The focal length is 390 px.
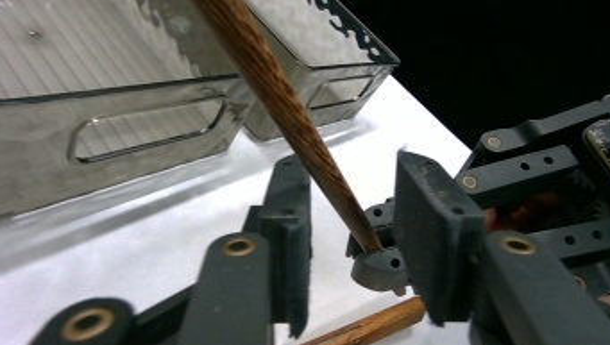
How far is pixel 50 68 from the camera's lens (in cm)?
25.0

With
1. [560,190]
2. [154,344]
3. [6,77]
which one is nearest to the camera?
[154,344]

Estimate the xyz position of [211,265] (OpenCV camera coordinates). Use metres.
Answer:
(-0.015, 0.015, 0.066)

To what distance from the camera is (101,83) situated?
0.263 m

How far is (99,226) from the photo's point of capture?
20.3 centimetres

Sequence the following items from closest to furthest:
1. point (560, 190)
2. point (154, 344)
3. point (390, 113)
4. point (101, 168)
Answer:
point (154, 344) → point (560, 190) → point (101, 168) → point (390, 113)

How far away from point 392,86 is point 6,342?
465mm

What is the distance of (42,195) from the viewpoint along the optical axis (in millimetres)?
185

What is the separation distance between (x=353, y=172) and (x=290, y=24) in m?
0.199

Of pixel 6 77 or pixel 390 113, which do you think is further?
pixel 390 113

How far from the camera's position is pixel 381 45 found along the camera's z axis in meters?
0.372

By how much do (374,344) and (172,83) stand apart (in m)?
0.188

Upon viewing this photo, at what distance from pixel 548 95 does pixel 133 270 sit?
101.3 cm

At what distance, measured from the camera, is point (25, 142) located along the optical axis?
0.153 meters

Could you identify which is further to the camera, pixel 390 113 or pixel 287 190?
pixel 390 113

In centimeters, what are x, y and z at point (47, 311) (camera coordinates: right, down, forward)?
(-10.8, 5.8, 16.9)

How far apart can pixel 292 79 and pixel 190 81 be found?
0.307ft

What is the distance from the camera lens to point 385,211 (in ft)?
0.442

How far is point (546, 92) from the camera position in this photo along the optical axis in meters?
0.908

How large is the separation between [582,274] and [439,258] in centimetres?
8.1

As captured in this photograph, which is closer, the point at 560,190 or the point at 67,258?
the point at 560,190

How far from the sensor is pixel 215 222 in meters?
0.239

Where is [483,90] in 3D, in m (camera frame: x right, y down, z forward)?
(0.472, -0.217, 0.992)
